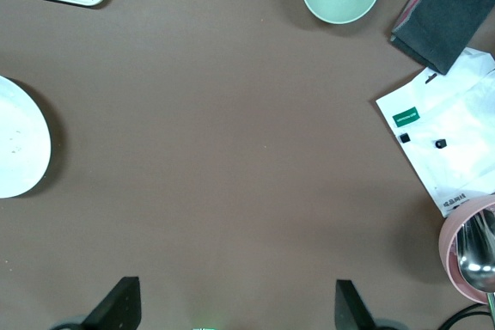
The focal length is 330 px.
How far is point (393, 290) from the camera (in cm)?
67.4
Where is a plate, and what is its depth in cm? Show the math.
Location: (16, 130)
Edge pixels: (18, 87), (18, 194)
Span in pixels = 194 - 87 = 107 px
Actual span ~ 19.1 cm
Depth = focal length * actual span / span in pixels = 330 * 19.1 / 107 = 58.9 cm
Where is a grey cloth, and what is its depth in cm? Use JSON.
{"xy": [438, 27], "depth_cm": 53.3}
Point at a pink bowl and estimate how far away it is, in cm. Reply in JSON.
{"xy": [465, 210], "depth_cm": 56.0}
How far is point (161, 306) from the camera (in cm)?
69.2
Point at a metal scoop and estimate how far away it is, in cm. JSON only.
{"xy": [486, 257], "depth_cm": 57.9}
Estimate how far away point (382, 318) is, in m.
0.691
